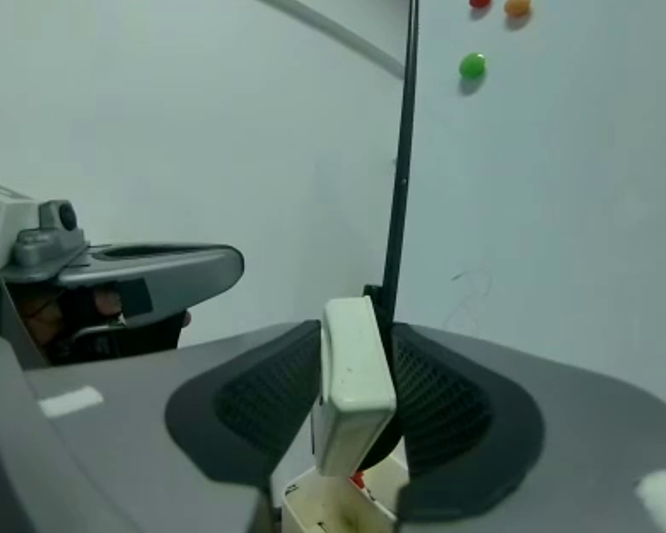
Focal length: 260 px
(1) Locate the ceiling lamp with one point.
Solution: I can't tell, because I don't see any ceiling lamp.
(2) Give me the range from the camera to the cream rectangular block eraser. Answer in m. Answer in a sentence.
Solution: The cream rectangular block eraser is at a depth of 0.111 meters.
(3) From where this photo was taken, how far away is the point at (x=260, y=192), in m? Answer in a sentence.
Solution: The point at (x=260, y=192) lies at roughly 0.810 meters from the camera.
